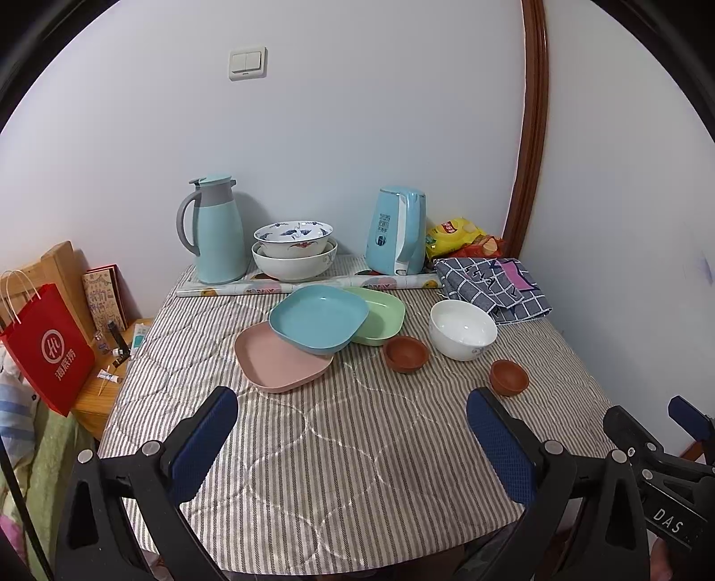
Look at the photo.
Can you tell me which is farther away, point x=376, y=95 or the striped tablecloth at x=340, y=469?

That's point x=376, y=95.

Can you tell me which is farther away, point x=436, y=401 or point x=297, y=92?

That's point x=297, y=92.

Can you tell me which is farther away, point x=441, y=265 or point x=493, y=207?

That's point x=493, y=207.

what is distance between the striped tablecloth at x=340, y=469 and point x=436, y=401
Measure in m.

approx 0.172 metres

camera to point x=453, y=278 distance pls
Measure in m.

0.554 metres or so.

